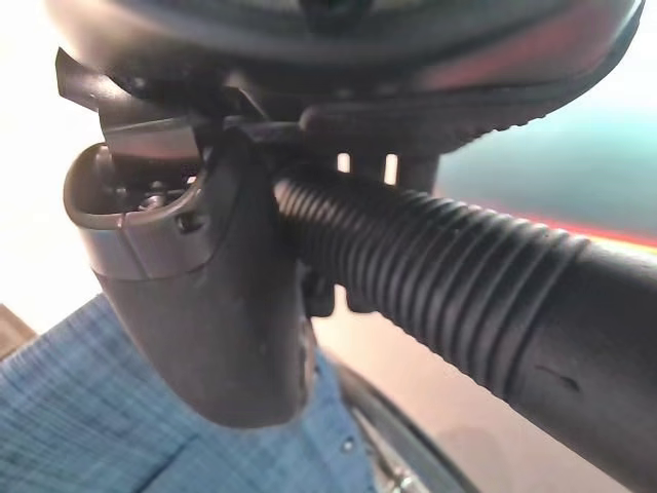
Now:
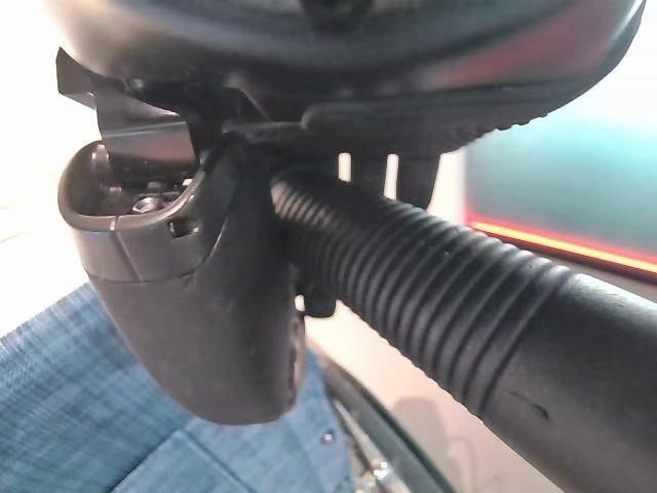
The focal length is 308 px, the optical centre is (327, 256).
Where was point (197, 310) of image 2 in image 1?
moved
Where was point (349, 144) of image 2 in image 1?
on the gripper
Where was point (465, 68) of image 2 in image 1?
on the gripper
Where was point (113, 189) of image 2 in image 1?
moved
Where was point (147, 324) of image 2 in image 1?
moved
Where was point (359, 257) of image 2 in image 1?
moved
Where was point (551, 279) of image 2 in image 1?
on the gripper
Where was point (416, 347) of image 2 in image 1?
on the gripper
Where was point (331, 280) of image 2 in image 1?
on the gripper
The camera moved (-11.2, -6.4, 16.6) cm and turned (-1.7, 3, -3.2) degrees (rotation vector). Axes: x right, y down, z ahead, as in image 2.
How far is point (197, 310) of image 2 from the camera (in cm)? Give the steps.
In image 1: it moved, so can't triangulate
Estimated depth ≈ 6.7 cm
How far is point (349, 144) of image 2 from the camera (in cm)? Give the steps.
In image 1: it moves with the camera, so can't triangulate
Estimated depth ≈ 7.2 cm
